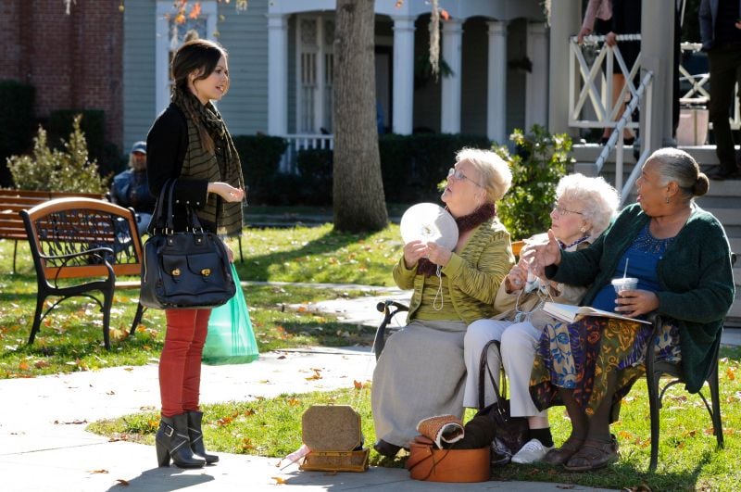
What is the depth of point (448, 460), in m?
10.96
